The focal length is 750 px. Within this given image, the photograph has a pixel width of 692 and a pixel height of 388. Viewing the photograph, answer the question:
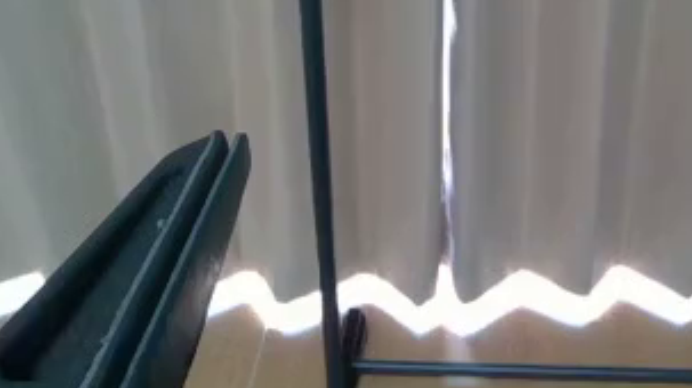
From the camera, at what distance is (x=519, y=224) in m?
1.120

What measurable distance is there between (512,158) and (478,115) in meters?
0.096

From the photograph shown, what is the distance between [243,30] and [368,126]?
21.9 cm

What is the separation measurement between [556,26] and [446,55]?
15.1 centimetres

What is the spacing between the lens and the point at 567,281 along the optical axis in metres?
1.145

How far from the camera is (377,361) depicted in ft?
3.585

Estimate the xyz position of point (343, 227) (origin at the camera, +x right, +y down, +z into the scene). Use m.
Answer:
(-0.002, 0.050, 1.169)

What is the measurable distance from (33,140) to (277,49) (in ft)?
1.335

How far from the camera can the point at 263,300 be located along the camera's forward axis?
124.7 centimetres

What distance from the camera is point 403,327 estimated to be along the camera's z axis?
117.4 cm

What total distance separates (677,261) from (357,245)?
503 millimetres

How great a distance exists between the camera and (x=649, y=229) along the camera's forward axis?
109.8 cm

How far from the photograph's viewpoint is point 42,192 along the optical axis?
3.926 feet

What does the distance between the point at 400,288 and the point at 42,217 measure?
56.1 cm

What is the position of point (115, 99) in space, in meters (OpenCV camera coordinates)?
(-0.325, -0.136, 1.119)

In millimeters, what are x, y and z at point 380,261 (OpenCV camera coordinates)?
(56, 107, 1209)

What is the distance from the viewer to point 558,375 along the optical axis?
3.404 feet

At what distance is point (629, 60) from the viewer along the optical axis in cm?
95.7
